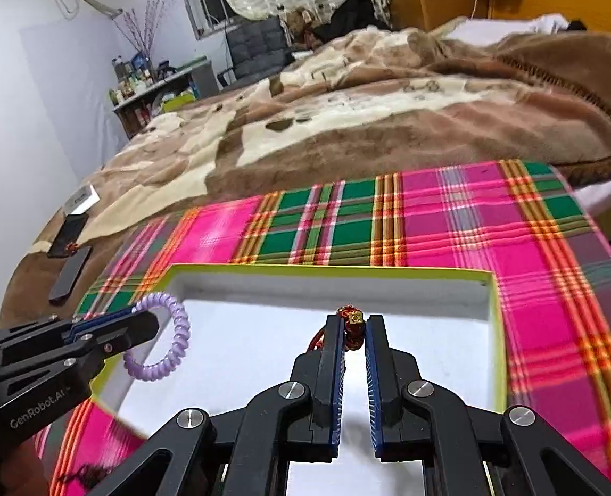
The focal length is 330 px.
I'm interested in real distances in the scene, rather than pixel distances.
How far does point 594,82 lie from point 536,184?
19.29 inches

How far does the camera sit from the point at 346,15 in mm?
1932

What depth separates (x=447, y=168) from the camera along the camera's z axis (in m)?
0.341

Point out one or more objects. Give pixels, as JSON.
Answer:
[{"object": "red cord charm", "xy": [352, 324]}]

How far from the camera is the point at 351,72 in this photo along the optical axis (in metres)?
0.952

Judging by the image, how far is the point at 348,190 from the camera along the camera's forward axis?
0.366m

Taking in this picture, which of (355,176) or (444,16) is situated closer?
(355,176)

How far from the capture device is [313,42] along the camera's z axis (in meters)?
1.993

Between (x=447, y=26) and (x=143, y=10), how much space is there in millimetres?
2343

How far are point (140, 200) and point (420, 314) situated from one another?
0.711 m

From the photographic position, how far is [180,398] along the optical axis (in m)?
0.220

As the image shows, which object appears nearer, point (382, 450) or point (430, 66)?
point (382, 450)

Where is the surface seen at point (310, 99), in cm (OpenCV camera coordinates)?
(0.5, -45.0, 92.9)

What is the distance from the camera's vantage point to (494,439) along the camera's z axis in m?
0.056

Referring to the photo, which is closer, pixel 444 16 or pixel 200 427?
pixel 200 427

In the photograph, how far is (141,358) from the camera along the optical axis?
0.855 ft

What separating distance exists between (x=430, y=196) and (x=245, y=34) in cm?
243.0

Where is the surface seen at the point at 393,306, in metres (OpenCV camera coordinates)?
(0.061, 0.041, 0.221)
